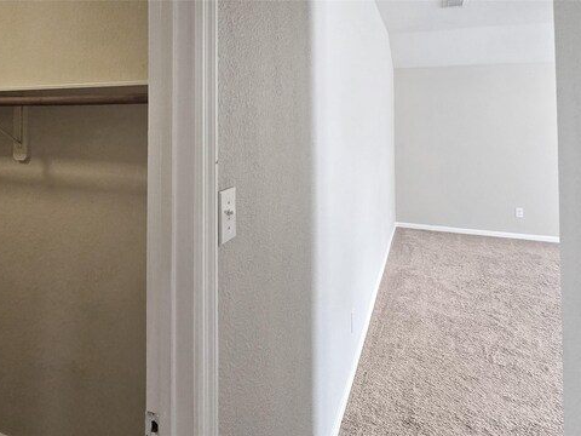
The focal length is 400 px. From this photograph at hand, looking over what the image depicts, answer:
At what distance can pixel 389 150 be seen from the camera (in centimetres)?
484

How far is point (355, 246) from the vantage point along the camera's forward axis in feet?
7.89

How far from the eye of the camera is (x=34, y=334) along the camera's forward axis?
1638mm

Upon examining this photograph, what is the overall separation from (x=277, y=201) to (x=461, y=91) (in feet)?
18.1

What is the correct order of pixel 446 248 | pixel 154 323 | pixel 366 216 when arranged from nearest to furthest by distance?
pixel 154 323 → pixel 366 216 → pixel 446 248

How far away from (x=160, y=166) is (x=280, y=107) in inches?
20.5

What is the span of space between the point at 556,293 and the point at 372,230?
177 centimetres

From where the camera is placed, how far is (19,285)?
1.65 metres

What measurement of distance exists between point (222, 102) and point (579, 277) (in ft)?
4.00

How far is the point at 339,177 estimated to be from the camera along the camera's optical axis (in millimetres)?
1869

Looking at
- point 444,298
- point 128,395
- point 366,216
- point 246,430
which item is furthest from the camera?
point 444,298

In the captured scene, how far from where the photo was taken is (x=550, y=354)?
2.56m

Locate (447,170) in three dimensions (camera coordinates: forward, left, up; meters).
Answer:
(5.98, -2.28, 0.70)

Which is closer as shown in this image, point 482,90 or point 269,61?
point 269,61

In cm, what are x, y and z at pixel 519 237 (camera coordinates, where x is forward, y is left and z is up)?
(570, -315, -28)

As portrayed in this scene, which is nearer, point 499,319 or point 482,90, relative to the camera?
point 499,319

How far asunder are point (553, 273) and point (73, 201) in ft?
14.5

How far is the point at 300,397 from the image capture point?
135 centimetres

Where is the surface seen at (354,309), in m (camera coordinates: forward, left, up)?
(2.37, -0.37, -0.53)

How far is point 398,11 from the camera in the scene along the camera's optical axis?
3944 mm

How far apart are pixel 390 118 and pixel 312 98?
13.3 feet

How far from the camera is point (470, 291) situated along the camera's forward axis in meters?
3.65

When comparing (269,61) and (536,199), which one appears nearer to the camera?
(269,61)
